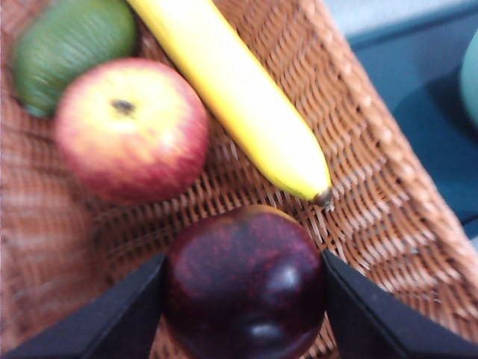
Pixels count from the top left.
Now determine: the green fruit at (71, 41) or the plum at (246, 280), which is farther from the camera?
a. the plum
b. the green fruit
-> b.
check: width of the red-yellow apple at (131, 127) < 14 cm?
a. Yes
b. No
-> a.
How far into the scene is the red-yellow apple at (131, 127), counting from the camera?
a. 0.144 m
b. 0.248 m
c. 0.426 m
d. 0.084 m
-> a.
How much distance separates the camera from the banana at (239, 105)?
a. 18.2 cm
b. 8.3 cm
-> a.
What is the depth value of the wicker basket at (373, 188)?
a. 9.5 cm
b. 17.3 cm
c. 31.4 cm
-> b.
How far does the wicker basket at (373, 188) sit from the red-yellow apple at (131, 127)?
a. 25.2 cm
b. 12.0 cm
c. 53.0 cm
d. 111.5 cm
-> b.
